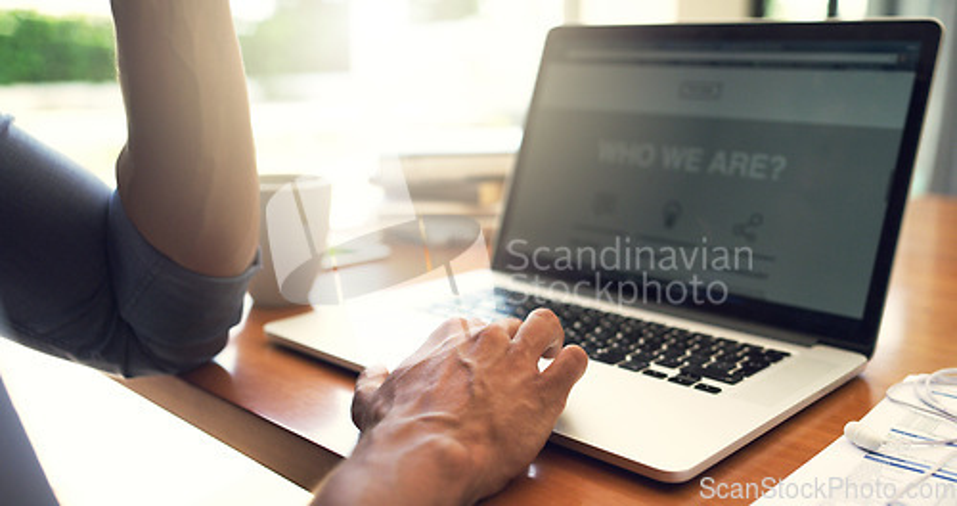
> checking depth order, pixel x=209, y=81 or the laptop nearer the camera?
Pixel x=209, y=81
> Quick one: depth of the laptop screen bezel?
Approx. 29.6 inches
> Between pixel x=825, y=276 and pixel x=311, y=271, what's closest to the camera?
Pixel x=825, y=276
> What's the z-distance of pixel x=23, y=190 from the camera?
Approx. 30.9 inches
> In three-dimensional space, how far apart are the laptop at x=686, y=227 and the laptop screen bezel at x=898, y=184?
Approx. 6.6 inches
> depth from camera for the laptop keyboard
Approx. 29.8 inches
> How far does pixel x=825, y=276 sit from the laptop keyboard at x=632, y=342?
Approx. 5.9 inches
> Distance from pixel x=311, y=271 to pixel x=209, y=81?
Approx. 8.7 inches
